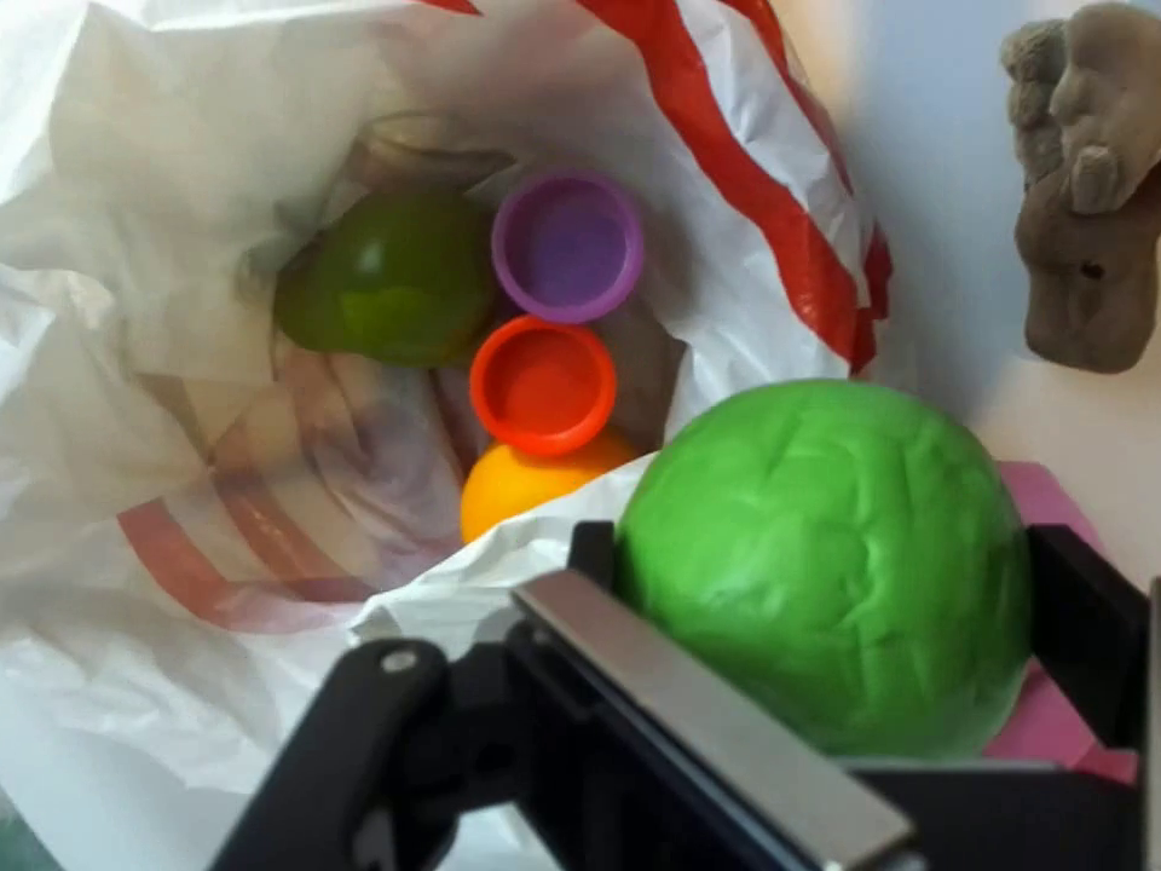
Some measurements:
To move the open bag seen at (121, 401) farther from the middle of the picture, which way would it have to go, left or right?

left

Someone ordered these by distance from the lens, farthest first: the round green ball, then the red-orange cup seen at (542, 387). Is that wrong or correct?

wrong

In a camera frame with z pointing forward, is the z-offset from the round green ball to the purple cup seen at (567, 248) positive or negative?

positive

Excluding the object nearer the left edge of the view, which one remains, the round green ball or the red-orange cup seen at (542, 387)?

the round green ball

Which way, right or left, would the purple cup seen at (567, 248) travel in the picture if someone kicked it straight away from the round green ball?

left

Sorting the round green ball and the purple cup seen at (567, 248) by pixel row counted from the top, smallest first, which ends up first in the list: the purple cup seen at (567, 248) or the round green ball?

the purple cup

